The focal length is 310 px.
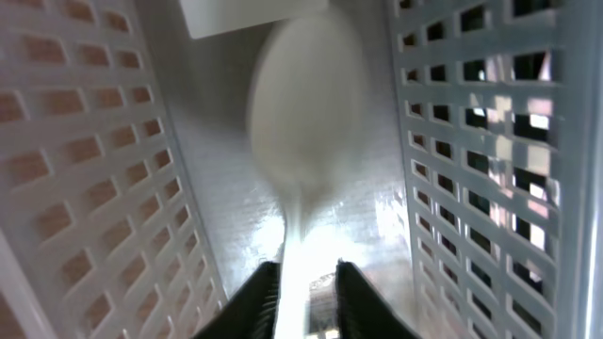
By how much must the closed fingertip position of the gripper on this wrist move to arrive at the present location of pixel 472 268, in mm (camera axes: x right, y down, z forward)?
(61, 2, 13)

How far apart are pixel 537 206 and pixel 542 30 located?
0.131ft

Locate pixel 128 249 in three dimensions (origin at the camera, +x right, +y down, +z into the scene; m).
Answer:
(-0.055, 0.025, 0.095)

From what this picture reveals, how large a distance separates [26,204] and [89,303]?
0.029 m

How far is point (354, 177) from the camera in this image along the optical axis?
151 mm

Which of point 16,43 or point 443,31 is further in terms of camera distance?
point 443,31

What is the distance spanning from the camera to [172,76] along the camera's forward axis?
0.135 m

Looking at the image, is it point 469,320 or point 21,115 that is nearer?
point 21,115

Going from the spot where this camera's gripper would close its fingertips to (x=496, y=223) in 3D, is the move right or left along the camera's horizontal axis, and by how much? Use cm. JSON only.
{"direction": "right", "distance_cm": 5.8}

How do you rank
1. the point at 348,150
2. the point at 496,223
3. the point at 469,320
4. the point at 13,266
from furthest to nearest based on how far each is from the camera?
1. the point at 348,150
2. the point at 469,320
3. the point at 496,223
4. the point at 13,266

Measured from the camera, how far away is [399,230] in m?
0.161

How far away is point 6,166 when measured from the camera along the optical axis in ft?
0.206

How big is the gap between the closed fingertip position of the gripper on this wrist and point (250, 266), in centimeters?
7.4

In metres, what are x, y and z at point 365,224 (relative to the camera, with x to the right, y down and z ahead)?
(0.032, 0.028, 0.159)

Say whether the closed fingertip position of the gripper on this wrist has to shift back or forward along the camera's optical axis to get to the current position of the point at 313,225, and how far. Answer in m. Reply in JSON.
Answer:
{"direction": "forward", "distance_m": 0.062}

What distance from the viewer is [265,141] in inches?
5.71

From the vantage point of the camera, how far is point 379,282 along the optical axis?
0.555 feet

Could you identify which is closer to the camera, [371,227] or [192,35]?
[192,35]

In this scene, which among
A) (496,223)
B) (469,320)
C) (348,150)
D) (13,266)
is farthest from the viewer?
(348,150)

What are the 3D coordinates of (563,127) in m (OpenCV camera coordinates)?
(0.053, -0.009, 0.062)

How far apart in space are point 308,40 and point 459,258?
0.355ft

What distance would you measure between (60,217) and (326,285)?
12.8cm

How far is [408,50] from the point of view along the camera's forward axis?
0.121 meters

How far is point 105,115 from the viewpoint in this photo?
3.79 inches

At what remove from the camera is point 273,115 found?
0.142 metres

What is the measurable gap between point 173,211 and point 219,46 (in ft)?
0.240

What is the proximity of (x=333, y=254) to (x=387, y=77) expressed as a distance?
0.305 feet
